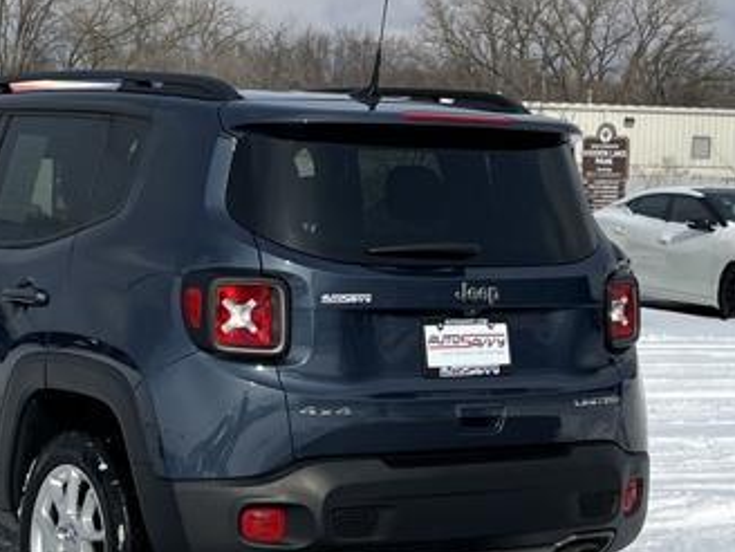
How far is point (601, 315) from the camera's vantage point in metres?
5.94

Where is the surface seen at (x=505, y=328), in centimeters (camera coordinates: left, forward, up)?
(-41, 565, -16)

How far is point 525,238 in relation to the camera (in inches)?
230

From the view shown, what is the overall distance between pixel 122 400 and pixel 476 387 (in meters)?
1.05

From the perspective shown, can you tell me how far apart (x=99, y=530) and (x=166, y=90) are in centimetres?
141

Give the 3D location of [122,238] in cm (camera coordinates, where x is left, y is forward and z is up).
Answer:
(74, 558, 11)

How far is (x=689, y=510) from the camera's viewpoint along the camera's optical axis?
8620 mm

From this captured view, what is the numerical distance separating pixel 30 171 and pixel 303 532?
176cm

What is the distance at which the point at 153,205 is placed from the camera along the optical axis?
5558mm

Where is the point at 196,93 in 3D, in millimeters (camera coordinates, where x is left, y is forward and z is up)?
(533, 5761, 569)

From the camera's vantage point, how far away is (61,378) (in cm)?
564

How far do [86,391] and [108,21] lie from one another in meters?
68.0

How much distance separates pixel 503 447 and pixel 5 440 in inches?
63.9

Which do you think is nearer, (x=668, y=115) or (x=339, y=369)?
(x=339, y=369)

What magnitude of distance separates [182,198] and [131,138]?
0.47 metres

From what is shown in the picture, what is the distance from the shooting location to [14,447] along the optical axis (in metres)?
5.96

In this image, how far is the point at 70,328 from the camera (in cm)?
565

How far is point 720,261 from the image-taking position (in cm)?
1934

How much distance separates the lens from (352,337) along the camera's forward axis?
5.33m

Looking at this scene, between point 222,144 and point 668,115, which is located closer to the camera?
point 222,144
